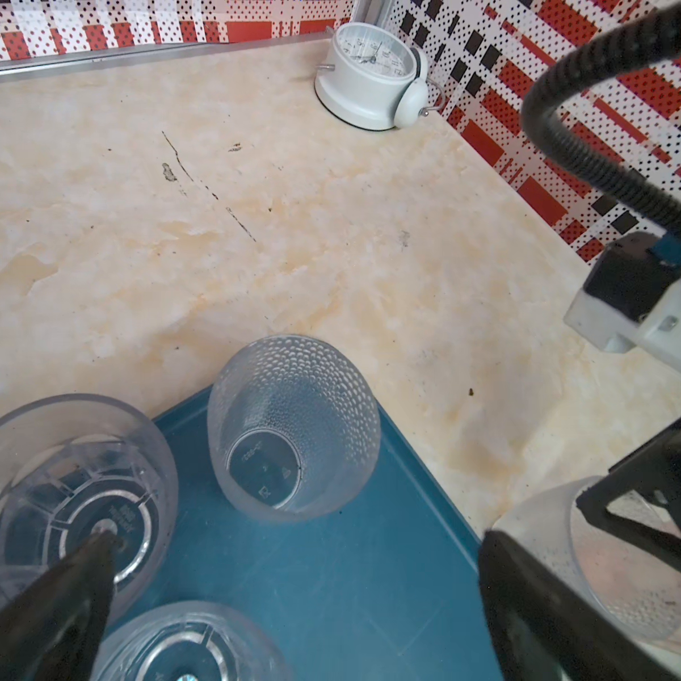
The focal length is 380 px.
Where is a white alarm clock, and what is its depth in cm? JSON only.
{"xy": [374, 74], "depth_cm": 41.7}
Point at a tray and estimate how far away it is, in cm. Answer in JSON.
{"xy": [354, 585], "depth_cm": 23.6}
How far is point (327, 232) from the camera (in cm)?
36.9
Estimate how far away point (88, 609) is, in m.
0.085
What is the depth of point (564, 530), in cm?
21.3
